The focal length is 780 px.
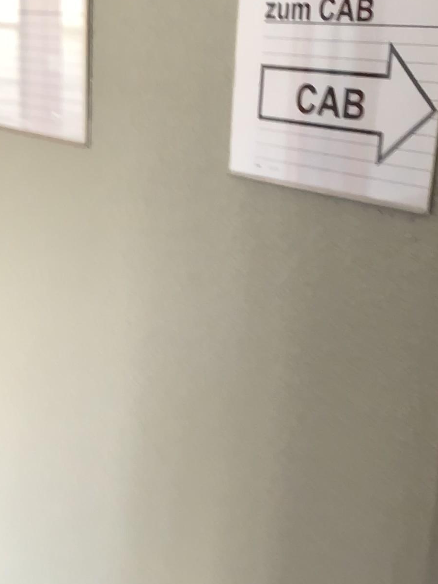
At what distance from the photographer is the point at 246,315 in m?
0.75

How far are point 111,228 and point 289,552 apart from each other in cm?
39

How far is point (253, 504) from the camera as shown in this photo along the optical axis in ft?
2.60

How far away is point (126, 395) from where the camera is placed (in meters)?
0.91

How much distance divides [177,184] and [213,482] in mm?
313

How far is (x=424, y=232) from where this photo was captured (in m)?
0.60

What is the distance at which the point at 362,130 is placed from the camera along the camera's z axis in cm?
62

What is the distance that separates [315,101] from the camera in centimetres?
65

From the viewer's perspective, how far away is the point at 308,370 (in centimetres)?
71

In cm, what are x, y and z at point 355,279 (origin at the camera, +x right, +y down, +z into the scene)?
(12, -1, 66)

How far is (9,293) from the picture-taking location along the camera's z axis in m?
1.05

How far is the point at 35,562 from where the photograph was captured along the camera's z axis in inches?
44.0

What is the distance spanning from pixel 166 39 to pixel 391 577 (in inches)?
21.5

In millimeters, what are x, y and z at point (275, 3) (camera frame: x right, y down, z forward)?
(48, -249, 656)

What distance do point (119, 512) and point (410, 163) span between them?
578mm

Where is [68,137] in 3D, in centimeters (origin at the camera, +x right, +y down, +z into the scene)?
(-17, -18, 90)

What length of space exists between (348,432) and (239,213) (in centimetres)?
22
